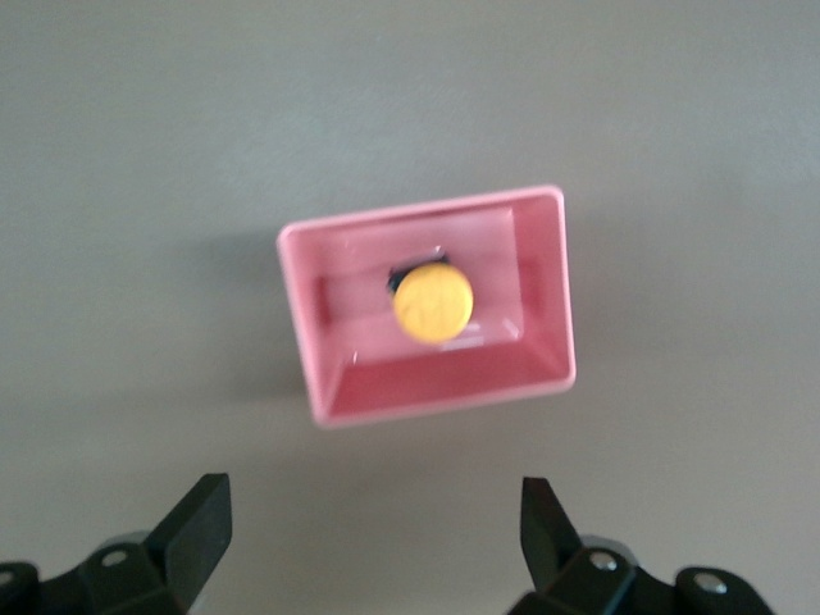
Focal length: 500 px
Suppose the picture is rotated 270 degrees clockwise. Is the bin near (538, 358) then in the bottom or top half?
top
If you were aiming the camera, would you swing it left or right to put the bin near (538, 358) dead centre?
right
